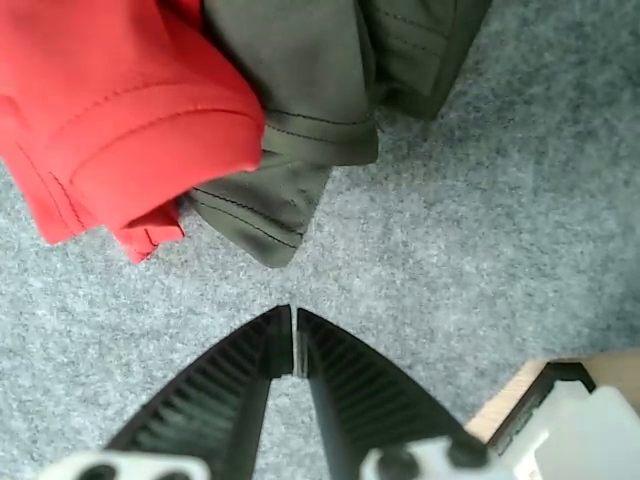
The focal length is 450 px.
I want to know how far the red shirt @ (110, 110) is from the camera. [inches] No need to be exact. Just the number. 4
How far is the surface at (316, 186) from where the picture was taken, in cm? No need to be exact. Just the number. 18
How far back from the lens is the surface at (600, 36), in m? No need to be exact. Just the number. 0.15
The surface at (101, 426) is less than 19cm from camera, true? No
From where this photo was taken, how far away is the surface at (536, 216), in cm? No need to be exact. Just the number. 17
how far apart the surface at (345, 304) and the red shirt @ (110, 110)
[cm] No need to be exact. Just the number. 12
